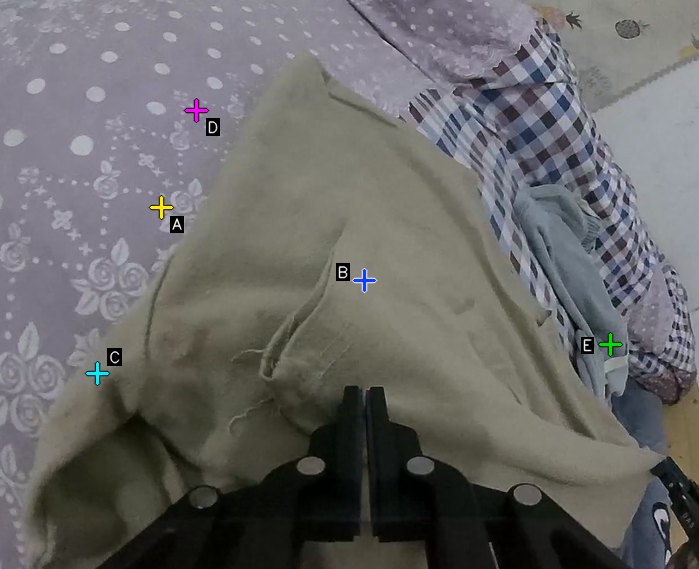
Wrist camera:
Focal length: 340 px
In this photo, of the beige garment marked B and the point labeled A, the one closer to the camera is the point labeled A.
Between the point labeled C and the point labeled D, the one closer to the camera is the point labeled C.
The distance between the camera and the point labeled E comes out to 18 inches.
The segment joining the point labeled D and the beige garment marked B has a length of 4 inches.
